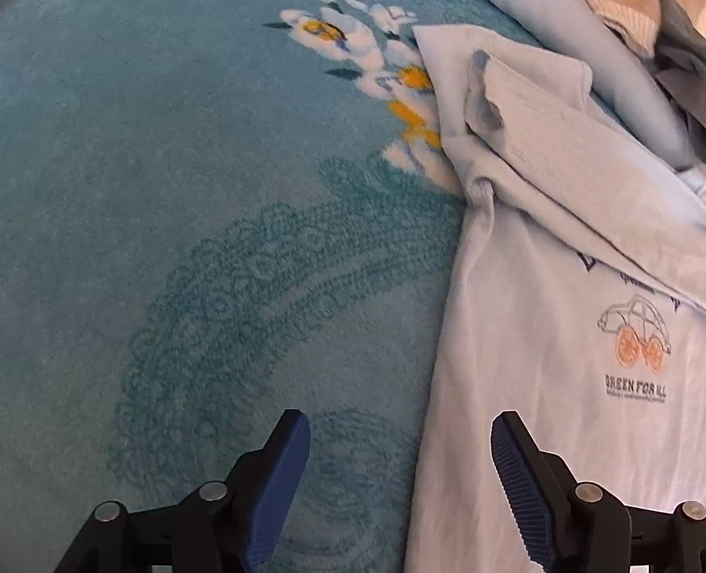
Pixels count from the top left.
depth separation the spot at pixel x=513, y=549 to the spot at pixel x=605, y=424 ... 29 millimetres
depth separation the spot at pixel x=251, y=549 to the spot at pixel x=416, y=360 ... 94 millimetres
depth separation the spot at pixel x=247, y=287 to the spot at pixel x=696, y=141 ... 88 millimetres
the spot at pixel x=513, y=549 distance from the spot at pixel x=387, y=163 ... 201 millimetres
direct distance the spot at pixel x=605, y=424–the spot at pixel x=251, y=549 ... 198 millimetres
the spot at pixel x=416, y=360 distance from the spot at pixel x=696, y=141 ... 351 millimetres
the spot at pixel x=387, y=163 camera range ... 177 millimetres
